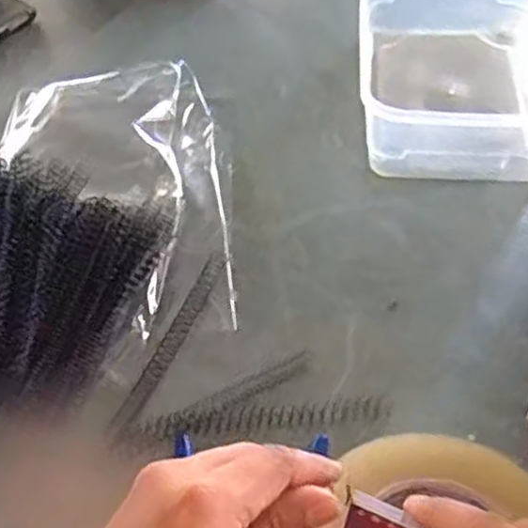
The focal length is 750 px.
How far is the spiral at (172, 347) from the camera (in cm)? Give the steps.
Edge pixels: (224, 256), (113, 439)
Real size ~ 13.8 cm
Size in pixels = sqrt((224 - 113)**2 + (439 - 256)**2) = 214 px
Depth = focal length * real size / size in pixels = 750 * 13.8 / 214 = 48.4 cm
